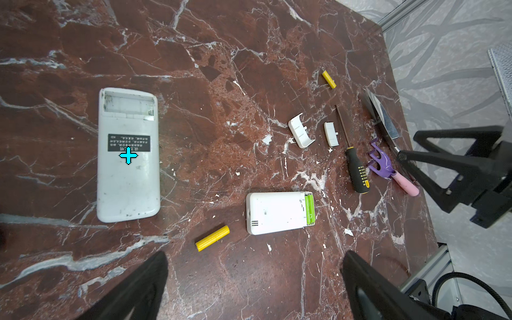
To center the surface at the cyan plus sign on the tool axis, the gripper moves 5.2 inches to the left and 0.2 inches up.
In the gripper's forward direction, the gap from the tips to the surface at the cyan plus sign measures 4.4 inches.
